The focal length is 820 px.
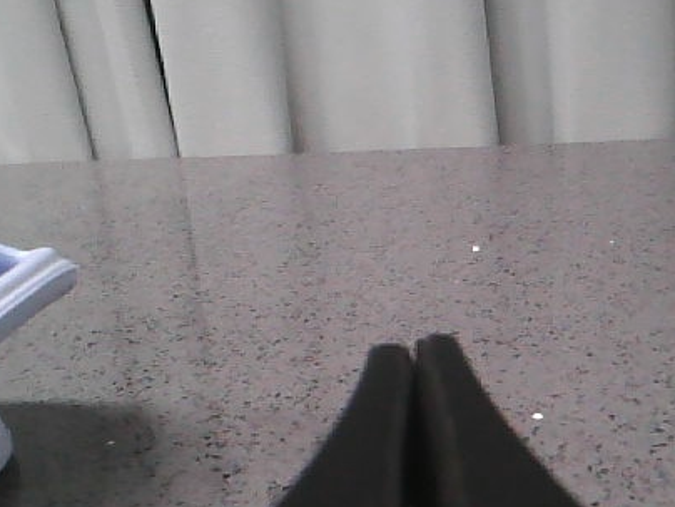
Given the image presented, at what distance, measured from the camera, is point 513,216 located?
0.479 metres

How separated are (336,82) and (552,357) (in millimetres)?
376

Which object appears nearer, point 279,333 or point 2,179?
point 279,333

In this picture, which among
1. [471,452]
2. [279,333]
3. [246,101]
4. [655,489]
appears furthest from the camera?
[246,101]

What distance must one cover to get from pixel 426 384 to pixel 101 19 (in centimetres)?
62.2

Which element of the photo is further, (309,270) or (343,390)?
(309,270)

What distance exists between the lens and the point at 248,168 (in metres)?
0.633

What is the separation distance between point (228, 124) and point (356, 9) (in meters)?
0.138

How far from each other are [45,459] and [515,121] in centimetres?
43.0

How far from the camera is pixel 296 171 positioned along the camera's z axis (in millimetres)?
610

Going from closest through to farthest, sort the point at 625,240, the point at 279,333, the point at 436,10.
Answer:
the point at 279,333 < the point at 625,240 < the point at 436,10

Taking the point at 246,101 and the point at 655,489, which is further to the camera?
the point at 246,101

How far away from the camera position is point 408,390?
98 mm

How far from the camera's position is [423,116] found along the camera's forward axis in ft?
2.042

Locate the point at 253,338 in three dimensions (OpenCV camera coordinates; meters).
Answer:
(-0.037, 0.038, 0.377)

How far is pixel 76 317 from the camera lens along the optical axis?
0.422m

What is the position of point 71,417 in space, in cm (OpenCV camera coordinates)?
(-10.2, 6.2, 33.6)

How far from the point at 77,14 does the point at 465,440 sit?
0.656 meters

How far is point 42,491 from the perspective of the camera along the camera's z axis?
0.969 feet

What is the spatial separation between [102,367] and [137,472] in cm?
8.5

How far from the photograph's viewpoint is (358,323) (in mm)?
378

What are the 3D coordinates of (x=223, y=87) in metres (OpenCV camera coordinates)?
(-0.090, -0.131, 0.649)

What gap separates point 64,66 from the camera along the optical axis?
0.687 meters
